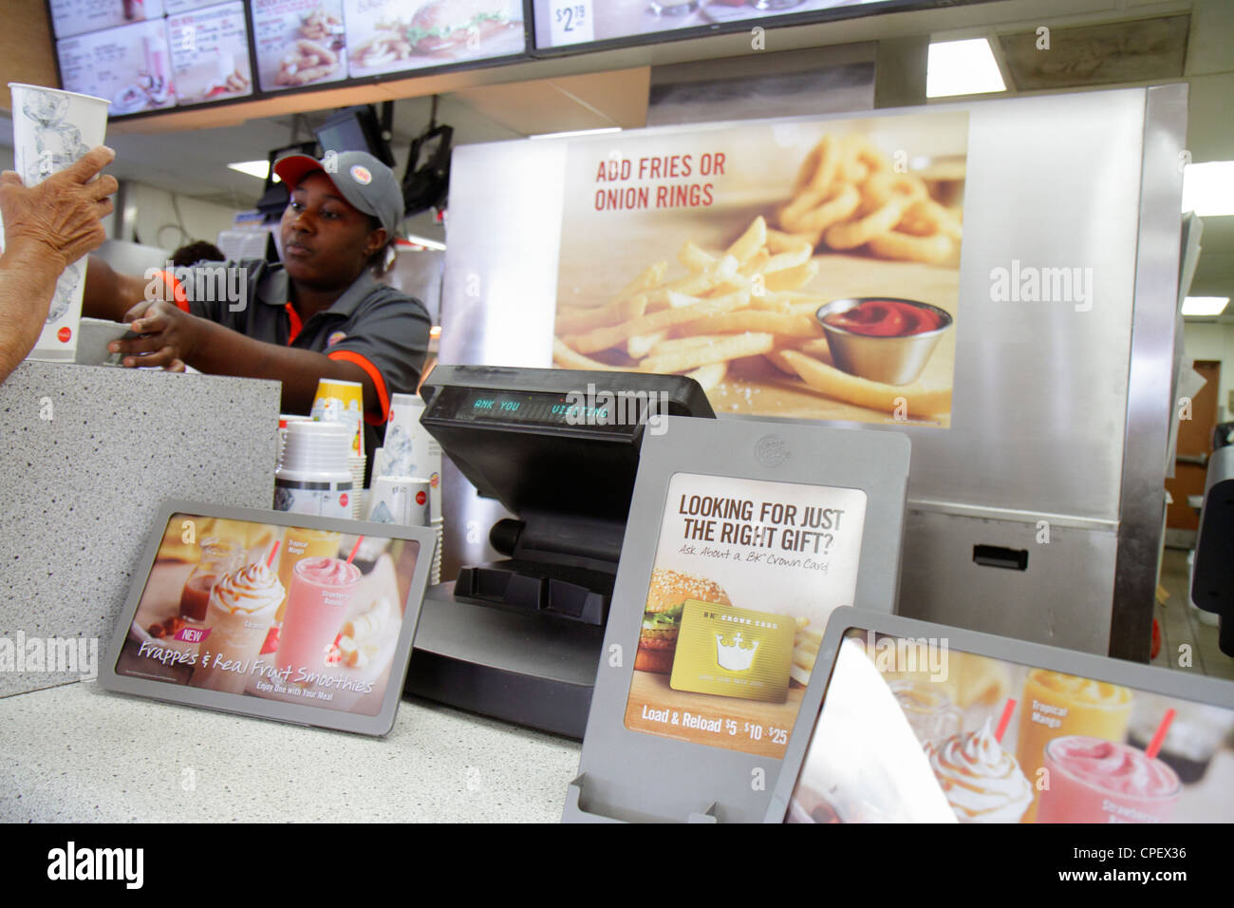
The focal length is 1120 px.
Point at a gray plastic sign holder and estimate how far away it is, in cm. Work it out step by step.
Pixel: (687, 765)
Opposite edges: (617, 821), (810, 427)
Size in pixels = √((810 - 617)² + (821 - 427)²) = 439 px
Actual size ≈ 31.7 cm
Distance from the camera = focal length · actual size / size in pixels = 1120 · 31.7 / 439 = 80.9 cm
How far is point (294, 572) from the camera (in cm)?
99.0
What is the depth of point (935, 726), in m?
0.72
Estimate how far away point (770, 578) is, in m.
0.82
